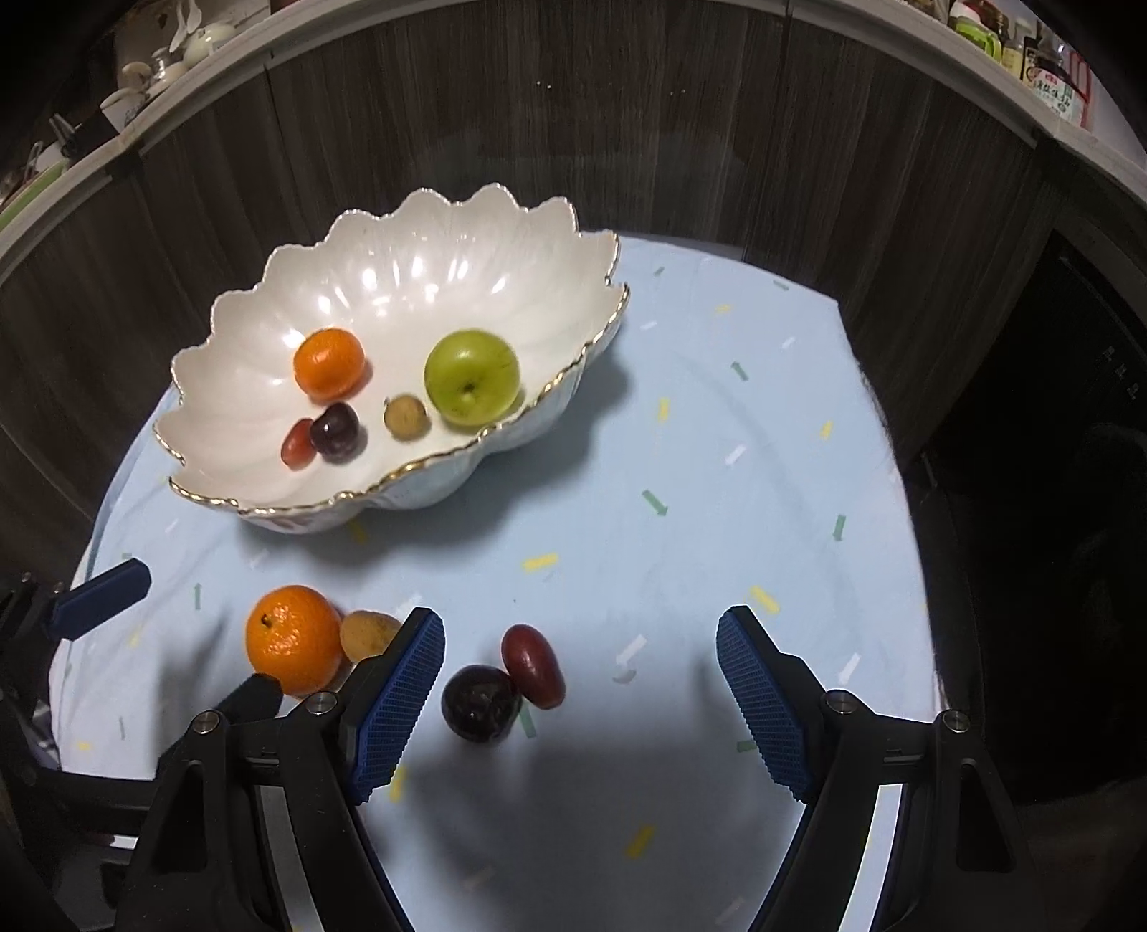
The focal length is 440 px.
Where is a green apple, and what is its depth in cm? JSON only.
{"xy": [472, 373], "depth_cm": 19.3}
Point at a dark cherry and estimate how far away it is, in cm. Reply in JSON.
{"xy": [479, 697], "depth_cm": 13.9}
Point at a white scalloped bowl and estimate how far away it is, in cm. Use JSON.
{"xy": [428, 269], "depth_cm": 28.8}
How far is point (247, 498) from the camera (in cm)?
16.6
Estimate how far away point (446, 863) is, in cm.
11.8
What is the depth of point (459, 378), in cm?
19.3
